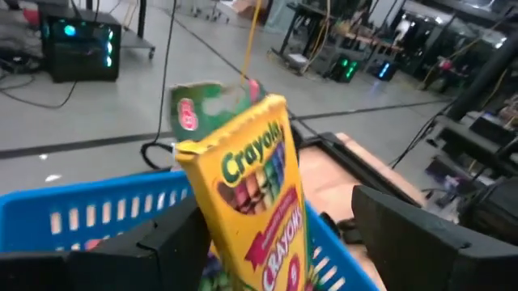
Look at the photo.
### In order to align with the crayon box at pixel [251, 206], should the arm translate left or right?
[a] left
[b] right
a

